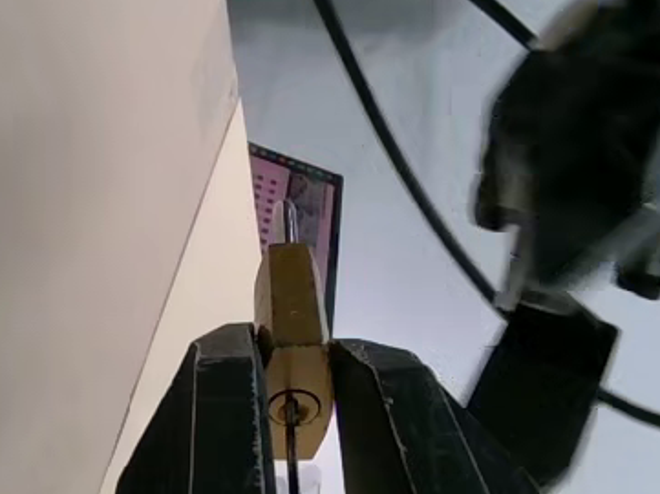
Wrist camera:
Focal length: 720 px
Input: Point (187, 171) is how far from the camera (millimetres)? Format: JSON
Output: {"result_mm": 453}
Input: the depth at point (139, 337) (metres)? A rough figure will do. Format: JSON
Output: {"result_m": 0.38}
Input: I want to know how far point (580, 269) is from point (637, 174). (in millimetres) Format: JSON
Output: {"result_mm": 25}
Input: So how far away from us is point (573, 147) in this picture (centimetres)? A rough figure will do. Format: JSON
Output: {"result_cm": 14}
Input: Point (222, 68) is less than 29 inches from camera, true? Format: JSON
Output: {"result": true}
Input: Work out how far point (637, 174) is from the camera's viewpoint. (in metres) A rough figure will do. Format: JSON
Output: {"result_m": 0.15}
